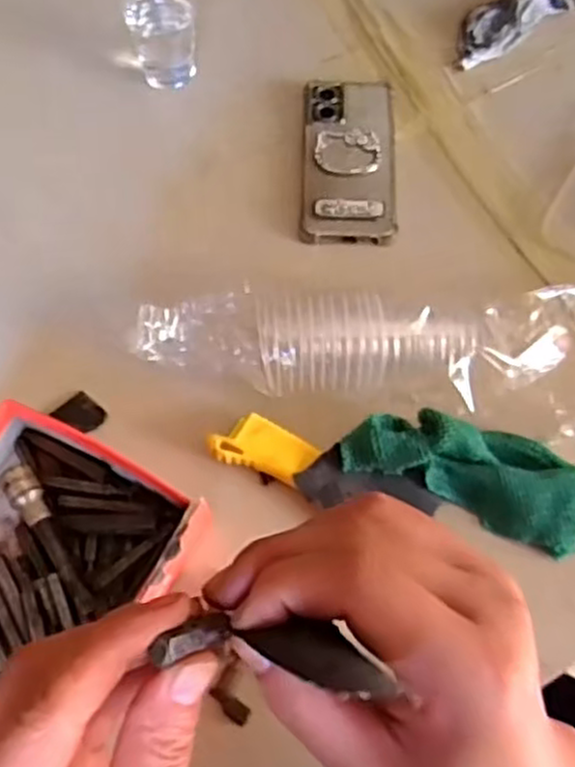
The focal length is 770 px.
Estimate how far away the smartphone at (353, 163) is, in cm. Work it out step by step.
Edges: (350, 82), (347, 243)
Actual span across the view ≈ 13.1 cm
Span in pixels = √((350 - 347)² + (243 - 82)²) = 161 px
Distance from the camera = focal length · actual span / span in pixels = 770 · 13.1 / 161 = 62.7 cm
